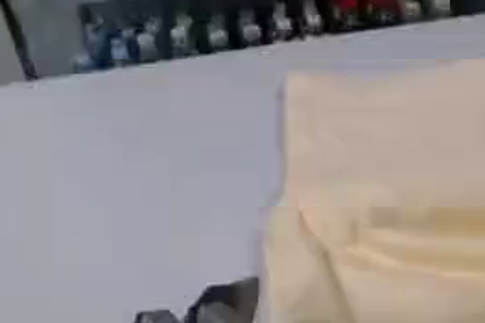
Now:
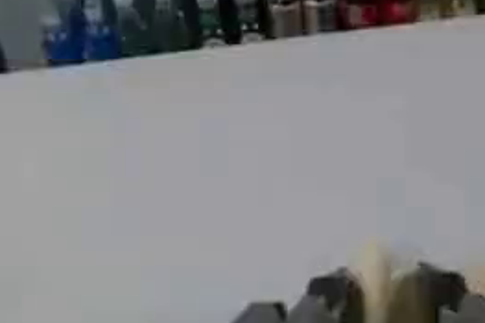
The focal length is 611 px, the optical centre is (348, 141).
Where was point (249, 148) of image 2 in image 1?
[264, 105]
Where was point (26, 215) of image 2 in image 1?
[116, 147]
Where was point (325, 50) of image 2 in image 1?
[319, 53]
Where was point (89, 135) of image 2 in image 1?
[151, 104]
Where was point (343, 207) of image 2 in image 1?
[327, 131]
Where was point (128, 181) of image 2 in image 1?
[182, 126]
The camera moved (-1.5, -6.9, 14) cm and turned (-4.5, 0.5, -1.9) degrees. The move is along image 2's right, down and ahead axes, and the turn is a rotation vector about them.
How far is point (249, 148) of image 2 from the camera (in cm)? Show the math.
Match in image 1: (264, 105)
Lens distortion: small
Corrected for the turn = (264, 105) rotated by (4.5, -0.5, 1.9) degrees = (260, 54)
Shift in y = 54 - 148 = -94 px
Pixels from centre = 54 - 141 = -87 px
Depth = (focal length * move down - pixels from centre * move ahead) / shift = (611 * (-6.9) - (-87) * 14) / (-94) = (-4215.9 - (-1218)) / (-94) = -2997.9 / (-94) = 31.9 cm
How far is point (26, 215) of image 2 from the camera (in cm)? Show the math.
Match in image 1: (116, 147)
Lens distortion: small
Corrected for the turn = (116, 147) rotated by (4.5, -0.5, 1.9) degrees = (110, 91)
Shift in y = 91 - 215 = -124 px
Pixels from centre = 91 - 141 = -50 px
Depth = (focal length * move down - pixels from centre * move ahead) / shift = (611 * (-6.9) - (-50) * 14) / (-124) = (-4215.9 - (-700)) / (-124) = -3515.9 / (-124) = 28.4 cm
